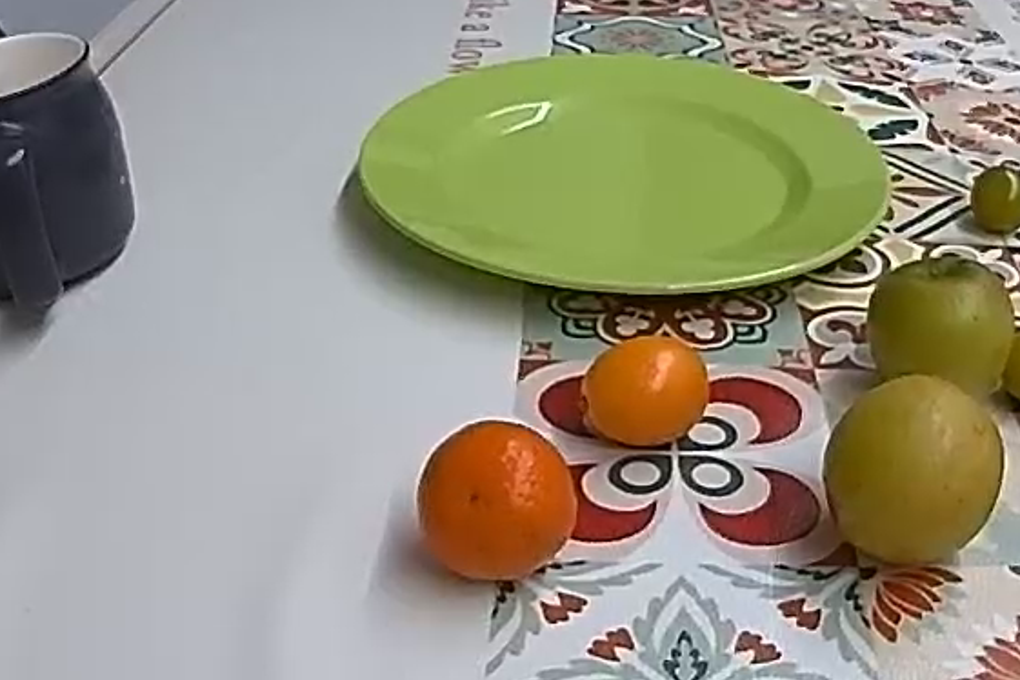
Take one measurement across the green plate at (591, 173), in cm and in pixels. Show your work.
Physical size ~ 21.7 cm
Edge pixels: (361, 161), (887, 186)
Size in the image = sqrt((887 - 361)**2 + (186 - 161)**2) = 527 px
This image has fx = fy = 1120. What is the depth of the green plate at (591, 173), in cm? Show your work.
Distance = focal length * physical size / size in the image = 1120 * 21.7 / 527 = 46.1 cm
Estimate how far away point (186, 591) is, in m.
0.30
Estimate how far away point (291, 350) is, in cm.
38.5
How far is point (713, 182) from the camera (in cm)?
45.7
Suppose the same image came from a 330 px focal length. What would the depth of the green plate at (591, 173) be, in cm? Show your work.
Distance = focal length * physical size / size in the image = 330 * 21.7 / 527 = 13.6 cm
